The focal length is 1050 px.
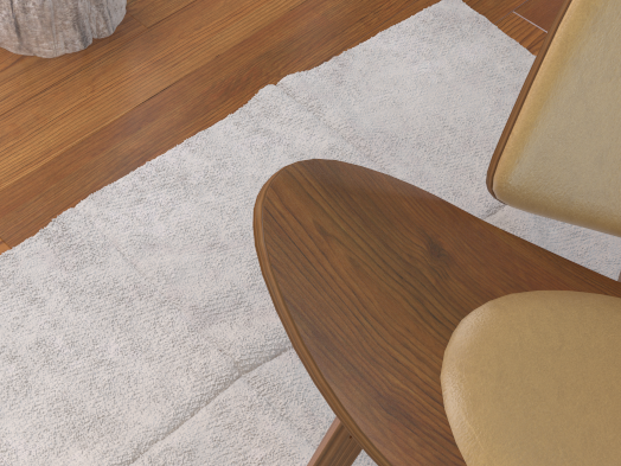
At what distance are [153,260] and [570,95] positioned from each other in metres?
0.69

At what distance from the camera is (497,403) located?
1.06 m

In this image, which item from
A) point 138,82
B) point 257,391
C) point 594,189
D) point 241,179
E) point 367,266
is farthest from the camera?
point 138,82

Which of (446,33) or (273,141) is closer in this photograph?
(273,141)

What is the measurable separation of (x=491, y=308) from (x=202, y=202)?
66 cm

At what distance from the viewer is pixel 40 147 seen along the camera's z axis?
5.78ft

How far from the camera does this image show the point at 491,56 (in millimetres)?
1957

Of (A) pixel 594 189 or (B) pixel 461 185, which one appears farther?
(B) pixel 461 185

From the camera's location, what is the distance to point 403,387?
3.38ft

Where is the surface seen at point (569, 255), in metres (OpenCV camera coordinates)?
(0.40, 0.04, 1.67)

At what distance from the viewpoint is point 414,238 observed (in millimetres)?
1167

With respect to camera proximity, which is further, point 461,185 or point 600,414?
point 461,185

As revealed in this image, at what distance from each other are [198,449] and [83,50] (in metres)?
0.85

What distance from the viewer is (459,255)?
121 cm

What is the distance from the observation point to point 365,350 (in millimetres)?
1019

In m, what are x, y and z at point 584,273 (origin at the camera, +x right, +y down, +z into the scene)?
(0.34, 0.05, 1.31)

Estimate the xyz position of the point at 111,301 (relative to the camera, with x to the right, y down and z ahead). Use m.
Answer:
(-0.30, 0.10, 1.56)

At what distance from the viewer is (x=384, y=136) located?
180cm

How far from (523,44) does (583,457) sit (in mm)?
1098

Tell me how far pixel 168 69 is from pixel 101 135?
0.20 meters

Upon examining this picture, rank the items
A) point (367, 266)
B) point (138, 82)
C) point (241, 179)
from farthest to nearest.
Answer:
point (138, 82), point (241, 179), point (367, 266)

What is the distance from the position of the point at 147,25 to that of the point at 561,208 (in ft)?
3.21

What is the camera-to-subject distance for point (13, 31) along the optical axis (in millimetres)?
1859
